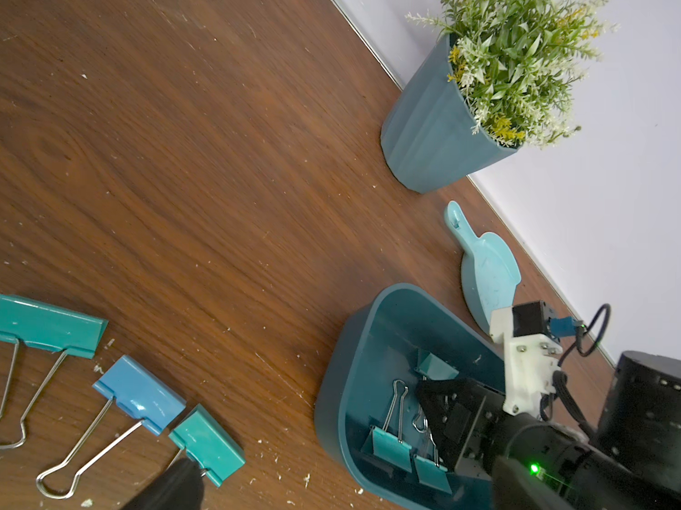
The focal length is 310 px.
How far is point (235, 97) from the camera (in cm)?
29.8
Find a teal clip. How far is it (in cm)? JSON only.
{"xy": [49, 327], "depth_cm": 18.6}
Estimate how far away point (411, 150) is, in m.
0.351
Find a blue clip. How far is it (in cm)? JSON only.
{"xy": [131, 388], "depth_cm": 20.1}
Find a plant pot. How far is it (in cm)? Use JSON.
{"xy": [431, 146], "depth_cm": 33.6}
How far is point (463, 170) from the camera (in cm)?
35.6
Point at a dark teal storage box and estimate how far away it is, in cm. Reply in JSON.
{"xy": [404, 323], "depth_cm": 34.4}
